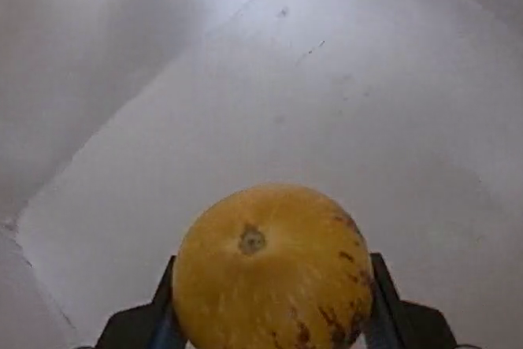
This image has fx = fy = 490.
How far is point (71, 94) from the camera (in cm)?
18.3
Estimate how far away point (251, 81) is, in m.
0.21
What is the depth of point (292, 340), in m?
0.08
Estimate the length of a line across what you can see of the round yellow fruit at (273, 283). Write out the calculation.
True span ≈ 3.7 cm
Edges: (172, 283), (371, 283)
Span in the image = 371 − 172 = 199 px
